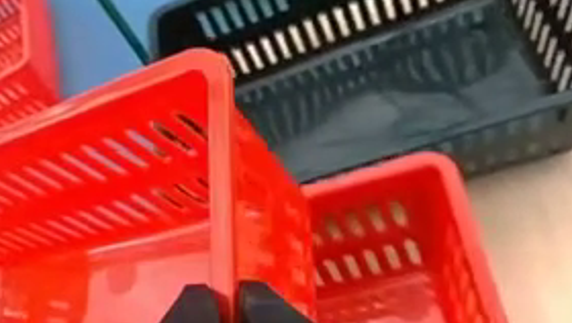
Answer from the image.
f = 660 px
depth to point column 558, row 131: 236 millimeters
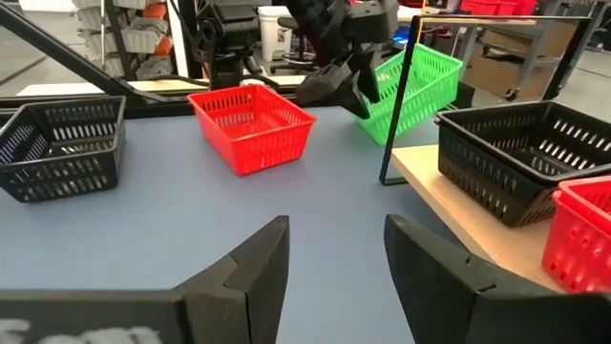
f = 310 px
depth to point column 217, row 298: 43 millimeters
